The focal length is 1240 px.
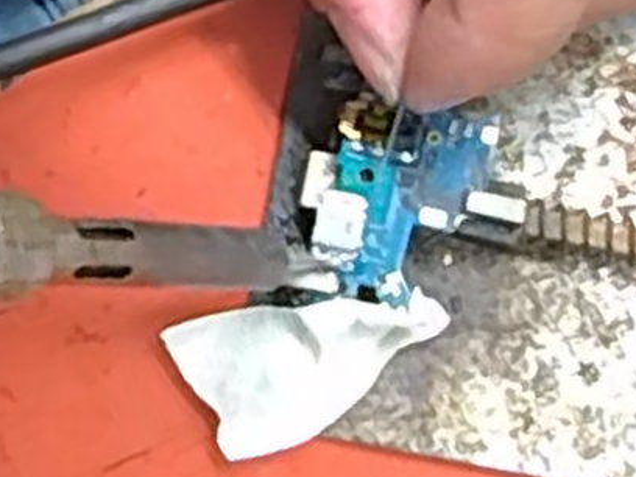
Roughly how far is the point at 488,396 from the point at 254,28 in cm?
7.5

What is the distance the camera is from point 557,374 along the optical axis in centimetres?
20.3

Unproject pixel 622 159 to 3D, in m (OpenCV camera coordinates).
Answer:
(0.052, -0.013, 0.208)

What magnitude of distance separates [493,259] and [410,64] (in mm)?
46

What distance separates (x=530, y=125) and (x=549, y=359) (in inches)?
1.55

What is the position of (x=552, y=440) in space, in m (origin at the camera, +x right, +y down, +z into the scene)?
(0.038, 0.033, 0.202)

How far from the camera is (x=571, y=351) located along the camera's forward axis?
20.4 centimetres

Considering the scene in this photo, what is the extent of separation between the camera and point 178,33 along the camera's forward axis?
217 millimetres

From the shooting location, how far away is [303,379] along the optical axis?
0.646ft

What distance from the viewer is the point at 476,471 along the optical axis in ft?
0.672

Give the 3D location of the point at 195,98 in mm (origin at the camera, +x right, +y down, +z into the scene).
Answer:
(-21, -24, 217)

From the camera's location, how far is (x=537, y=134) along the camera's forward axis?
0.209 metres

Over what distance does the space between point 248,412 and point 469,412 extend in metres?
0.036

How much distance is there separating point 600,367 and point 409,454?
1.36 inches

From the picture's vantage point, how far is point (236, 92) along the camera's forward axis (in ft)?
0.709

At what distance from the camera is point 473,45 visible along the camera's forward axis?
0.159 metres

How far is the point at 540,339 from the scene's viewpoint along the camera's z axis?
0.204 metres

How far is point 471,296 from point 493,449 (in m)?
0.025
